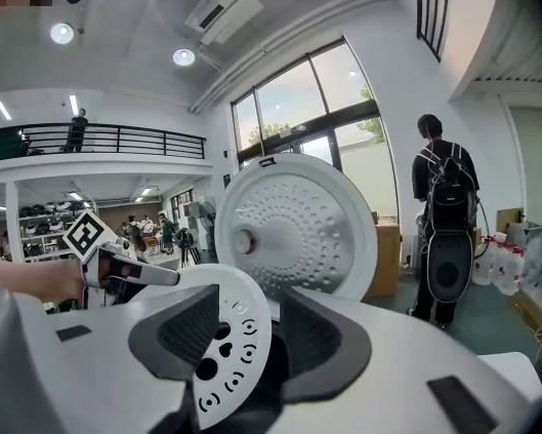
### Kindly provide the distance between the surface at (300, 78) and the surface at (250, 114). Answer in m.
1.44 meters

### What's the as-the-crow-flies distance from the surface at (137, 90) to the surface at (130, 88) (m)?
0.19 meters

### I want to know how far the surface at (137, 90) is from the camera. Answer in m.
2.26 meters

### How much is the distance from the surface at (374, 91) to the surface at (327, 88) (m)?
0.96 meters

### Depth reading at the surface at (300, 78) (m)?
2.64 meters

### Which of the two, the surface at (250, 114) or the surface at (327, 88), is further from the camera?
The surface at (250, 114)

